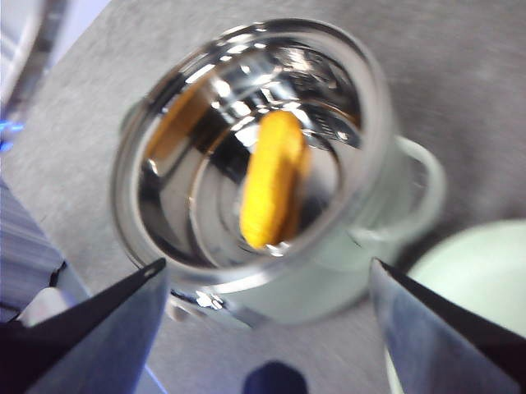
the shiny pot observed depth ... 37.7 cm
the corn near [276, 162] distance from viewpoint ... 32.3 cm
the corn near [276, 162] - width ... 4.4 cm
